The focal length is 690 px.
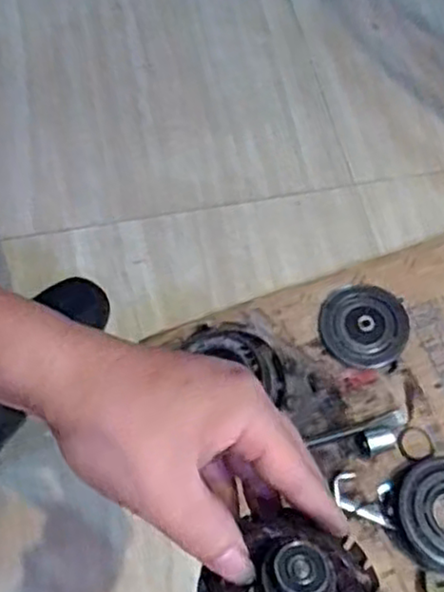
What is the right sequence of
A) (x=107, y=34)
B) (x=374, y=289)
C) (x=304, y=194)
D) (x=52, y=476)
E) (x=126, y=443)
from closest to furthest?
(x=126, y=443), (x=52, y=476), (x=374, y=289), (x=304, y=194), (x=107, y=34)

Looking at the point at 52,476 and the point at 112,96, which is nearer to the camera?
the point at 52,476

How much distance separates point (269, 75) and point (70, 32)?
32.0 cm

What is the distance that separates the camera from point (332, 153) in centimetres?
97.3

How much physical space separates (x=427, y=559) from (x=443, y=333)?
0.266 m

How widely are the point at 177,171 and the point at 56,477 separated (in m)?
0.424

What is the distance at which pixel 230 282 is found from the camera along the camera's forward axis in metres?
0.884

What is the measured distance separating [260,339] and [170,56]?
556 millimetres

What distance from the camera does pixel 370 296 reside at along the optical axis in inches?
32.99

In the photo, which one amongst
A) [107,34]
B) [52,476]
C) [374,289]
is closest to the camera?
[52,476]

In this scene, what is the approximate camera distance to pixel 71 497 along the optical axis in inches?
29.52

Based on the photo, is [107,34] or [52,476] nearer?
[52,476]

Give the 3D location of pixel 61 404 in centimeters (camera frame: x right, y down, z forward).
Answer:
(-6.4, 4.3, 27.6)

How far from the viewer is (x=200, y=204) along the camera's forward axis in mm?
915

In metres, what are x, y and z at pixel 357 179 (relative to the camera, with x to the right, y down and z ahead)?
(0.190, -0.164, 0.954)

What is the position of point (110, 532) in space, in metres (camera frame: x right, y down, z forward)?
(-0.117, 0.249, 0.738)

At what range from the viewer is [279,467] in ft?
0.958

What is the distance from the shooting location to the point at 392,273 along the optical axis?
0.872 metres

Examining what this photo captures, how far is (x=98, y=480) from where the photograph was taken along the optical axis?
27.2 centimetres

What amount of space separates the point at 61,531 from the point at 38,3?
2.647ft

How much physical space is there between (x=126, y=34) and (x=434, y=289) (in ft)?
1.936

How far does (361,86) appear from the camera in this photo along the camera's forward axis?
1020 mm

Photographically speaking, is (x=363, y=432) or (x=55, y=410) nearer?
(x=55, y=410)
